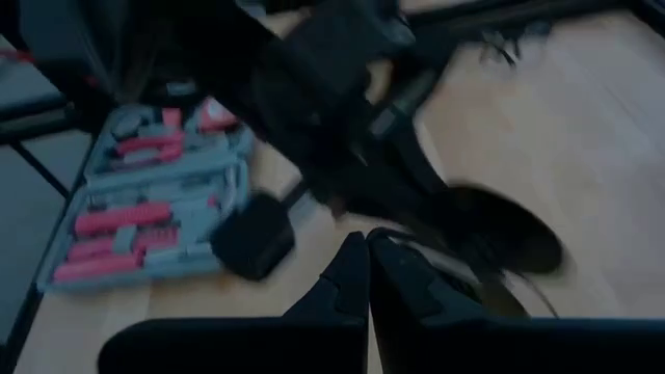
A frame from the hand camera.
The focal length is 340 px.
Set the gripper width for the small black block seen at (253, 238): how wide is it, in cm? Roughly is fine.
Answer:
4 centimeters.
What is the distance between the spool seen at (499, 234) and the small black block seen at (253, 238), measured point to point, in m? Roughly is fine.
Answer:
0.12 meters.
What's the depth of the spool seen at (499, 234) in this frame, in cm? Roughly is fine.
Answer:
17 centimeters.
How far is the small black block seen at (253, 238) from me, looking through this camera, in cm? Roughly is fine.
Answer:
15 centimeters.
